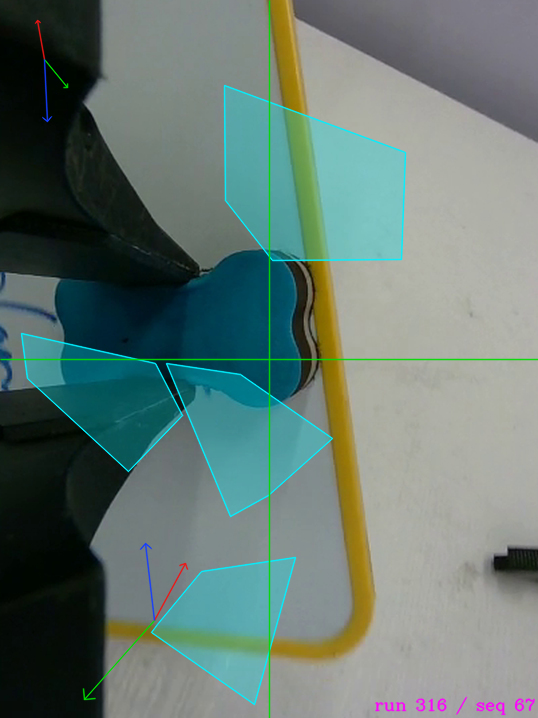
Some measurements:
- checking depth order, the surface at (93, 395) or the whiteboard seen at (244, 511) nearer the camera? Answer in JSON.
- {"estimate": "surface at (93, 395)"}
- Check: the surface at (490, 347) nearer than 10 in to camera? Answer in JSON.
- {"estimate": false}
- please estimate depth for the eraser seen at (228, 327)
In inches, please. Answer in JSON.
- {"estimate_in": 5.2}
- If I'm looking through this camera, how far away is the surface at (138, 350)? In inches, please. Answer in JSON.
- {"estimate_in": 5.5}
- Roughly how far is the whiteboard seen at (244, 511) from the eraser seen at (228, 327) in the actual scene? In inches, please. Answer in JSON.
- {"estimate_in": 2.3}
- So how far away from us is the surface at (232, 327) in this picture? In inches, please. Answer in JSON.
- {"estimate_in": 5.1}
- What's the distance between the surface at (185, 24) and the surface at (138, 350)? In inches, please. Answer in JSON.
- {"estimate_in": 3.8}
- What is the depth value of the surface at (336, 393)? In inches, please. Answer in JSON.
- {"estimate_in": 5.7}
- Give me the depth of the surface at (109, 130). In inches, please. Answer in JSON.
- {"estimate_in": 6.4}
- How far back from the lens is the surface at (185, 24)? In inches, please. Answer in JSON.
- {"estimate_in": 5.8}
